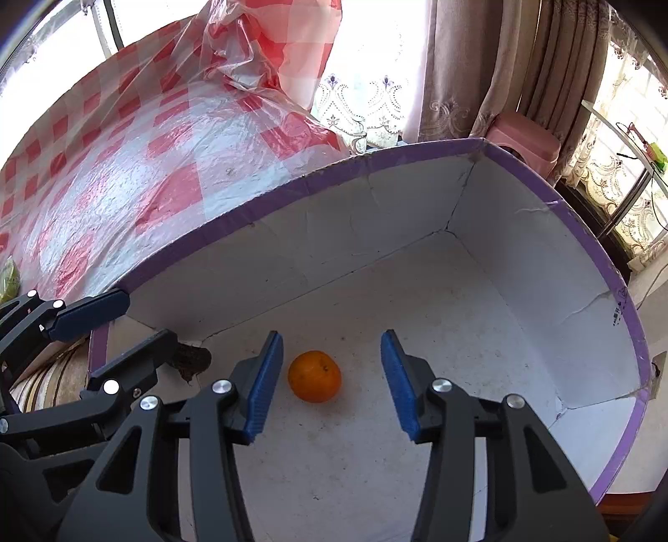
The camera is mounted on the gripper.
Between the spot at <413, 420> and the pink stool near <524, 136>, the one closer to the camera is the spot at <413, 420>.
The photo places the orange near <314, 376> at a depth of 16.5 centimeters.
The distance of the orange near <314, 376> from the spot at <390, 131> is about 107.1 centimeters.
